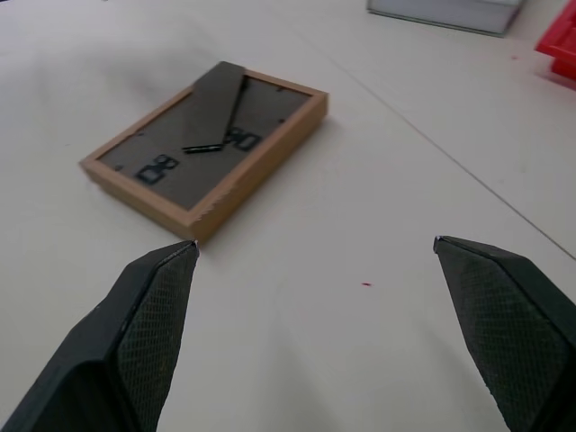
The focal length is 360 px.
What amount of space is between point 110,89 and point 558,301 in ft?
1.36

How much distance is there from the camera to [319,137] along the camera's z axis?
0.29 m

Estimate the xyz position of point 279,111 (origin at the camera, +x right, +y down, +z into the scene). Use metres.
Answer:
(-0.003, -0.081, 0.273)

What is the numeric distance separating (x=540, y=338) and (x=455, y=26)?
438 mm

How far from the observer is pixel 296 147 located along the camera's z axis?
0.28 meters

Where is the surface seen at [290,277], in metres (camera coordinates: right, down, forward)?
(0.004, 0.036, 0.209)

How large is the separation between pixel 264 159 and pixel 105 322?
193 mm

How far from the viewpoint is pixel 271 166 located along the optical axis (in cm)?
25.6

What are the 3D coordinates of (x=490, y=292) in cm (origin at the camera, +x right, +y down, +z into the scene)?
(4.5, 1.7, 7.7)

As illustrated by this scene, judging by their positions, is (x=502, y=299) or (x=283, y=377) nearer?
(x=502, y=299)

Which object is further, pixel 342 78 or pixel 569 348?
pixel 342 78

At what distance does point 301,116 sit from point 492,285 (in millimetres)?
209

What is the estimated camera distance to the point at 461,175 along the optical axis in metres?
0.25

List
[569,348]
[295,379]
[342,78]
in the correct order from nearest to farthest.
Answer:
[569,348] < [295,379] < [342,78]

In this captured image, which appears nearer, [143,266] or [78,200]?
[143,266]

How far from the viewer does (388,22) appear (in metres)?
0.42

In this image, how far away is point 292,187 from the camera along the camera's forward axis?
260mm

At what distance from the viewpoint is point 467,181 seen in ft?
0.81

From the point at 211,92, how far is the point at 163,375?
266 millimetres

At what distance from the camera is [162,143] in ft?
0.87

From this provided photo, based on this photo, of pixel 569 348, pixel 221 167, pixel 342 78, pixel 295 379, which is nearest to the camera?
pixel 569 348

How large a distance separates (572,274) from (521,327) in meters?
0.17

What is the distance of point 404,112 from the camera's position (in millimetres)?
307
